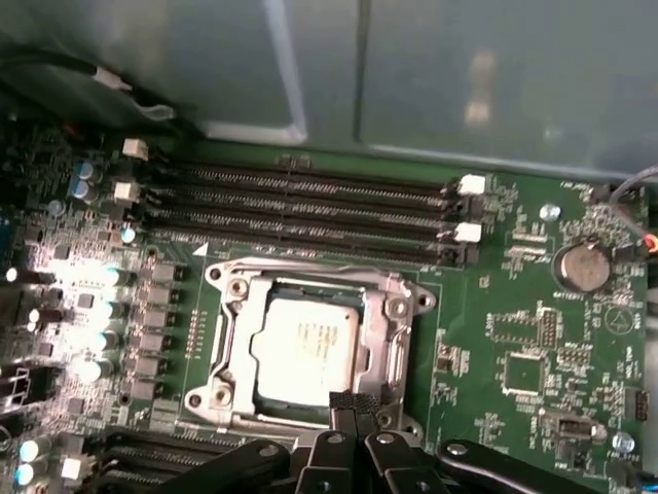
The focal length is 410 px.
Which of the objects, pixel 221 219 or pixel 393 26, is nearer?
pixel 393 26

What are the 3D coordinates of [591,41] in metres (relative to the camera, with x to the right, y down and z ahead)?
(0.066, -0.053, 0.101)

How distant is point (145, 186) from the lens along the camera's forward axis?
0.182m

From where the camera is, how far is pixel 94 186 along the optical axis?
0.189m

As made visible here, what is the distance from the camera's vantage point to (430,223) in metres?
0.181

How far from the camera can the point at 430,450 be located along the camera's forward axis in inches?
6.71

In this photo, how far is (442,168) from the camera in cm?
18.7

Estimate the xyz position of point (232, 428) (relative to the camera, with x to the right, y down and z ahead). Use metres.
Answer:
(-0.041, 0.076, 0.174)

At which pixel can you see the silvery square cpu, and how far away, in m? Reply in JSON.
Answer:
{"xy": [312, 348], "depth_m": 0.171}

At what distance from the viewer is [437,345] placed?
17.7 centimetres

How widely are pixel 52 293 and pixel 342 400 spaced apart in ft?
0.464

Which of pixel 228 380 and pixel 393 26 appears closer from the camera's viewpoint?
pixel 393 26

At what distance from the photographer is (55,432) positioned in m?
0.178

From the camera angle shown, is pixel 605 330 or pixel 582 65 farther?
pixel 605 330

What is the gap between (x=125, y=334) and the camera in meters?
0.183

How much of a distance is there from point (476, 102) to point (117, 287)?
0.168 metres

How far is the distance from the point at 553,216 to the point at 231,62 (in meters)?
0.149

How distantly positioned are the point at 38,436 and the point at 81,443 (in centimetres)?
3.4
